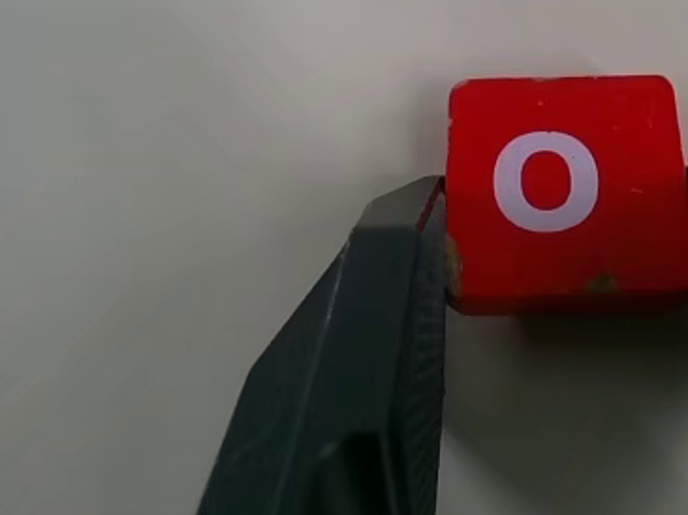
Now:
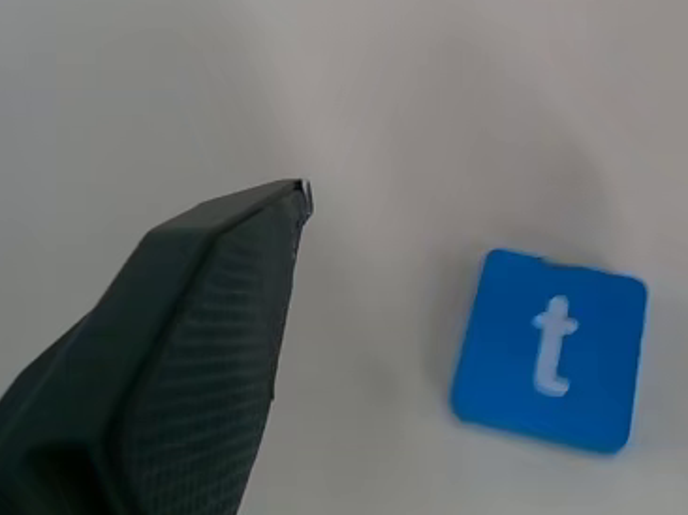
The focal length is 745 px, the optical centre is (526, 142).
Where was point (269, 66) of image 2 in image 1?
out of view
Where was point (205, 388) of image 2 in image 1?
on the gripper
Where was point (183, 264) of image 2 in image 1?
on the gripper
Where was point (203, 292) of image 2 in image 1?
on the gripper
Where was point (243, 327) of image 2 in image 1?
on the gripper
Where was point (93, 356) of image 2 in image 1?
on the gripper
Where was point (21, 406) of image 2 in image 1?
on the gripper
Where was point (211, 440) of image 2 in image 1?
on the gripper
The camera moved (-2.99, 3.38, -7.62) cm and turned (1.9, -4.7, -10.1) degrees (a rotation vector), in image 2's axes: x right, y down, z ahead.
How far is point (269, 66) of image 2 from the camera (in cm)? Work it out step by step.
Match in image 1: out of view, so can't triangulate
Estimated depth ≈ 17.9 cm
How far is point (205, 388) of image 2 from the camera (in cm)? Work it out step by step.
Match in image 1: it moves with the camera, so can't triangulate
Estimated depth ≈ 6.9 cm
